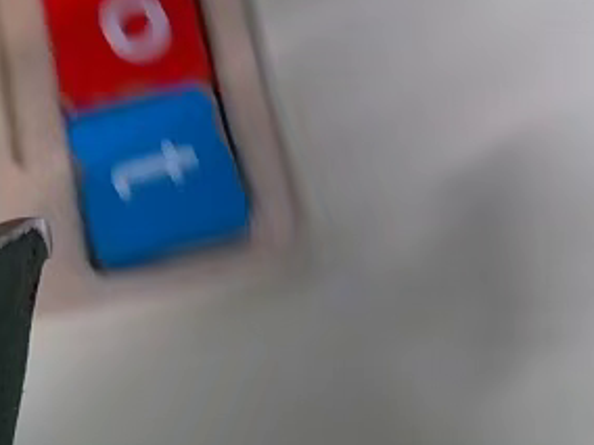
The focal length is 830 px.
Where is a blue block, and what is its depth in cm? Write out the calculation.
Pixel: (160, 176)
Opposite edges: (82, 196), (233, 157)
Size in the image = √((233 − 82)² + (196 − 157)²) = 156 px
True size ≈ 3.1 cm
Distance from the camera = focal length × true size ÷ size in the image = 830 × 3.1 ÷ 156 = 16.5 cm
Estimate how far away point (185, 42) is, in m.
0.17
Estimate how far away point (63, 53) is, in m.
0.17
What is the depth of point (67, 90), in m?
0.17
